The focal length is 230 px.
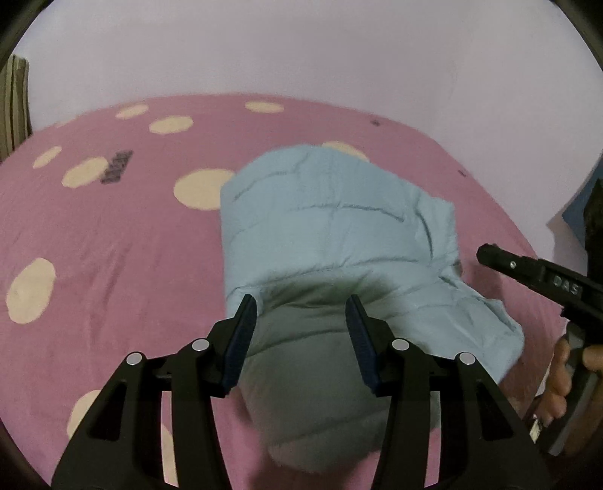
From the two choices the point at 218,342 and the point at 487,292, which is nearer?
the point at 218,342

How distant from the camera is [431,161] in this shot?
2.062ft

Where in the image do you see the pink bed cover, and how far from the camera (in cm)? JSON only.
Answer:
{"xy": [113, 245], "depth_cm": 19.8}

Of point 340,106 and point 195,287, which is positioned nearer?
point 195,287

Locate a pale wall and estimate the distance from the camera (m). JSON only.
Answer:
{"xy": [302, 49], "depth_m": 0.569}

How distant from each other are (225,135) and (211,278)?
327 mm

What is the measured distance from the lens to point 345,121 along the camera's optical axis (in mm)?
624

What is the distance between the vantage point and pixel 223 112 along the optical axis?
0.49 metres

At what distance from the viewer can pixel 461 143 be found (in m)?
0.75

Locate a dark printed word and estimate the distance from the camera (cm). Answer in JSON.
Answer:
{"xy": [117, 172], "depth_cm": 27.6}

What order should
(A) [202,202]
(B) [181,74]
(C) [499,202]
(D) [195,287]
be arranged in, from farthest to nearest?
(C) [499,202] > (B) [181,74] > (A) [202,202] > (D) [195,287]

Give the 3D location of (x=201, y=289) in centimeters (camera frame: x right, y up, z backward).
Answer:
(-9.4, -3.9, -19.9)

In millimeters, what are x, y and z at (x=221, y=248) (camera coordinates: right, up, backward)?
(-86, -1, -235)

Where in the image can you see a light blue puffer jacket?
(332, 241)

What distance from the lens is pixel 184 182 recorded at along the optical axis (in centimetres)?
28.9

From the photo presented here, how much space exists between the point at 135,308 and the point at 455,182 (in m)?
0.78

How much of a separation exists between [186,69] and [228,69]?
146mm

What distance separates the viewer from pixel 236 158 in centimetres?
35.4

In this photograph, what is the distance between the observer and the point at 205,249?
23.0 cm

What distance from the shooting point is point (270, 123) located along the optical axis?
484 millimetres

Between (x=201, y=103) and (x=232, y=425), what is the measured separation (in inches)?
28.12
